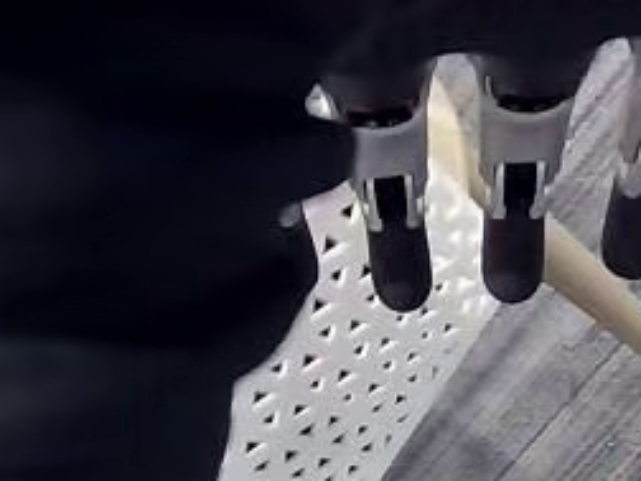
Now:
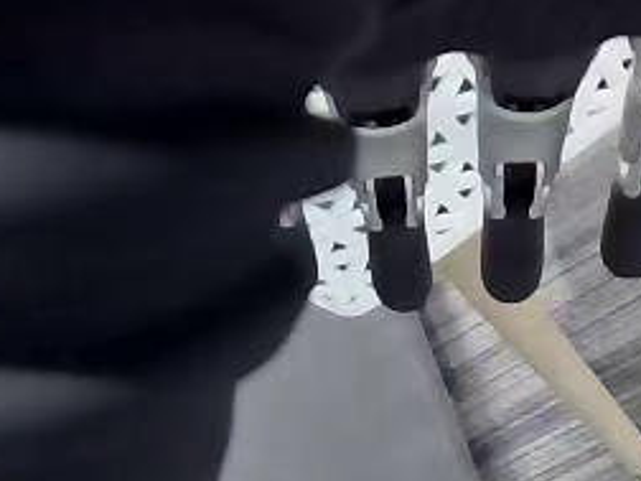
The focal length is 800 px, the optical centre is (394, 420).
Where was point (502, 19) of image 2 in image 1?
on the gripper
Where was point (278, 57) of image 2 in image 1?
on the gripper
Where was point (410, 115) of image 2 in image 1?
on the gripper
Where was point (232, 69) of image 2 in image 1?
on the gripper
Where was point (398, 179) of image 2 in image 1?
on the gripper
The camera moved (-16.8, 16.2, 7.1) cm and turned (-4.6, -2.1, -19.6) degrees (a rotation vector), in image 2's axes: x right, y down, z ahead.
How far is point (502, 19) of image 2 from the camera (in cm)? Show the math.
Match in image 1: it moves with the camera, so can't triangulate
Depth by eye ≈ 7.7 cm
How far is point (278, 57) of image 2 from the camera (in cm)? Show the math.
Match in image 1: it moves with the camera, so can't triangulate
Depth by eye ≈ 5.4 cm
